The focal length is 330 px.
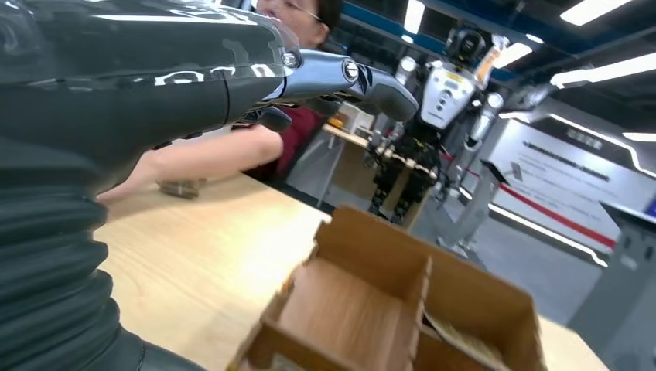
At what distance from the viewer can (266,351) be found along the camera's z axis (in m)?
0.199

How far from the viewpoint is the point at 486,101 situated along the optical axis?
1913 millimetres

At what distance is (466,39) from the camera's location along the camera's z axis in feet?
6.347
